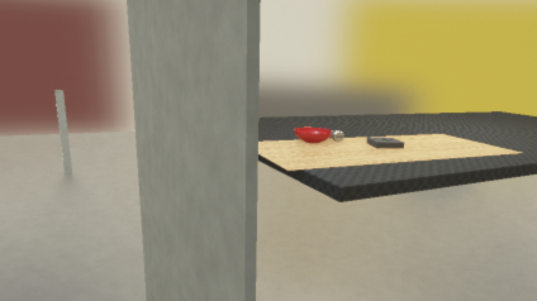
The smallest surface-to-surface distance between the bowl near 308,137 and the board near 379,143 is 10.1 cm.
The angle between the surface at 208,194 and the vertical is 0 degrees.
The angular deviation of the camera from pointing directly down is 79 degrees.
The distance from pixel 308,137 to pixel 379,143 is 18.4 cm.
